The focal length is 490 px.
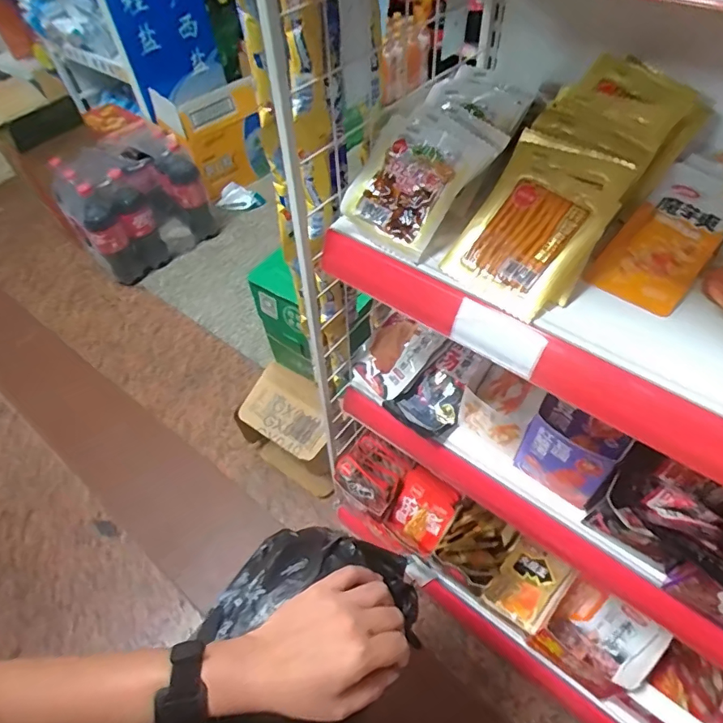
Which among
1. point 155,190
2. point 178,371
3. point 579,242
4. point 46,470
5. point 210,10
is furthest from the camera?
point 210,10

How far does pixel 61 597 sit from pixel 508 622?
777mm

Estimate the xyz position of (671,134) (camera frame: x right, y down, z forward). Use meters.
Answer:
(0.271, -0.198, 0.428)

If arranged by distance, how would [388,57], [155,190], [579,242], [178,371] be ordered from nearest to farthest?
[579,242] < [388,57] < [178,371] < [155,190]

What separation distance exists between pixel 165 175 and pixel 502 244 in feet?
3.954

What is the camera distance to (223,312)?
1.344m

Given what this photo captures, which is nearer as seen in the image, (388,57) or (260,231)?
(388,57)

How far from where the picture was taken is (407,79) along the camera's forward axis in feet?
1.568

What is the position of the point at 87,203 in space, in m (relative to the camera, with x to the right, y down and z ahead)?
(-0.712, -0.411, 1.271)

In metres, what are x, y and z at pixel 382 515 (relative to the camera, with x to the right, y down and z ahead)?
(0.034, 0.245, 0.776)

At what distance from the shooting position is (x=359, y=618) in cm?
39.5

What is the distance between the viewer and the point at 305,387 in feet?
2.986

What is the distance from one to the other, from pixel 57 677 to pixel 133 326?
3.466 feet

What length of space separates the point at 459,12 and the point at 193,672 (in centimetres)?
62.9

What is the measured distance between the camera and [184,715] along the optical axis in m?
0.357

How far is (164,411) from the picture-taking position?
1.117 metres

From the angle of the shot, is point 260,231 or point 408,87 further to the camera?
point 260,231

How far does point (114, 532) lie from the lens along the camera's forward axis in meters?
0.970

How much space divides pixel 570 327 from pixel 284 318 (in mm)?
506

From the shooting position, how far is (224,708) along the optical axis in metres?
0.365

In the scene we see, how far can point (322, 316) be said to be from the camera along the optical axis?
58.4cm

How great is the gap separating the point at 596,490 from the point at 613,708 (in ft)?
1.315

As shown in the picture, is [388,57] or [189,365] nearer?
[388,57]
